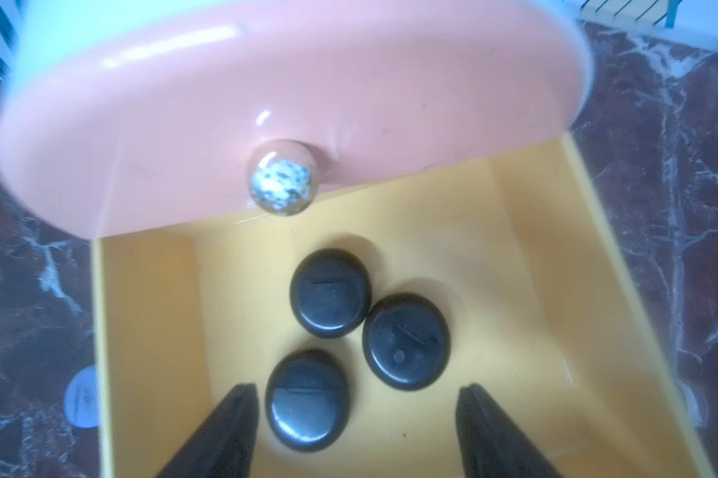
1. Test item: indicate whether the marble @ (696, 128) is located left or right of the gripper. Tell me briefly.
To bring the tool in line with the marble @ (696, 128), nudge it right.
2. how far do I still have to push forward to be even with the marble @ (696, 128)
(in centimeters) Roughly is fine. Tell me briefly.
The gripper's remaining advance to be level with the marble @ (696, 128) is 24 centimeters.
